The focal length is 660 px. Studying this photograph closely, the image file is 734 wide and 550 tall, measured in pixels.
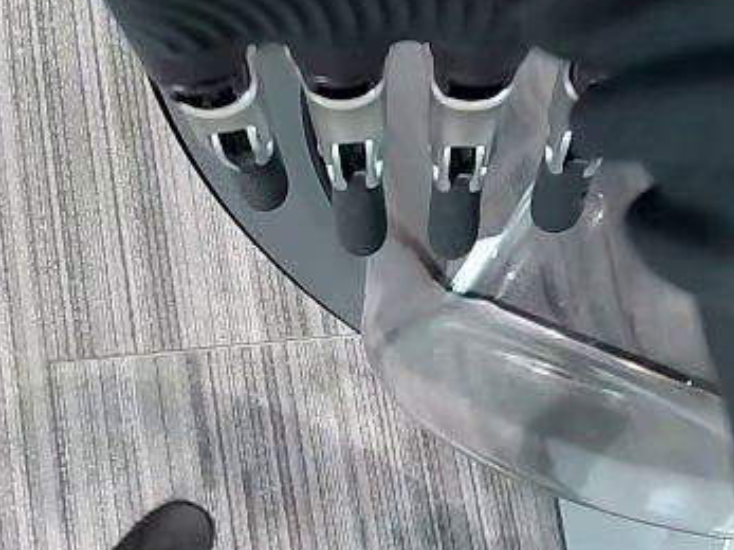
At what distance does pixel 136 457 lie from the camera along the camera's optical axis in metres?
0.60

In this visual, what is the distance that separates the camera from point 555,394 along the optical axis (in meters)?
0.28

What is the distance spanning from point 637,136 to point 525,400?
0.23 meters

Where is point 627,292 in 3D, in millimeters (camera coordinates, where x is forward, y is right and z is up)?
(263, 106, -7)

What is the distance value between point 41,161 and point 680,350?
60.2 centimetres

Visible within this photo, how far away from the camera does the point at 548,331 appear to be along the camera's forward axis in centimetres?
27.3

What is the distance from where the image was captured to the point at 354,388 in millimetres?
671

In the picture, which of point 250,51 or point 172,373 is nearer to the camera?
point 250,51

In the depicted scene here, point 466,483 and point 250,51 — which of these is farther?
point 466,483

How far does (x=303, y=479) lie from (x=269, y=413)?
0.237ft

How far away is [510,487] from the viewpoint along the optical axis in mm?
685

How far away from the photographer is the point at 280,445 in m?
0.63

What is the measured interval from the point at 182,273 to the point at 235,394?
0.13m

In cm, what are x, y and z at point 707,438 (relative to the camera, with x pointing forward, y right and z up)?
(26.5, 14.5, -6.9)

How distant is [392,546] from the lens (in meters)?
0.63

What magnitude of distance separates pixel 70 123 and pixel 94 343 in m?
0.22

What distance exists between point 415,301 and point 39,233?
491mm

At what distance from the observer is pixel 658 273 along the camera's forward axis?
0.08 m

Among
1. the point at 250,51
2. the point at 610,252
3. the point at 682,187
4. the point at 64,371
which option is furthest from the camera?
the point at 64,371

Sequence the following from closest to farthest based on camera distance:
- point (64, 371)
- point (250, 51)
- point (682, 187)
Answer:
1. point (682, 187)
2. point (250, 51)
3. point (64, 371)

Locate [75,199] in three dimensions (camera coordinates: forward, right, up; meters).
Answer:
(0.663, -0.273, 0.067)

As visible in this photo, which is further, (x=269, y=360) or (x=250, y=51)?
(x=269, y=360)

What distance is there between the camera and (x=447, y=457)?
677 mm
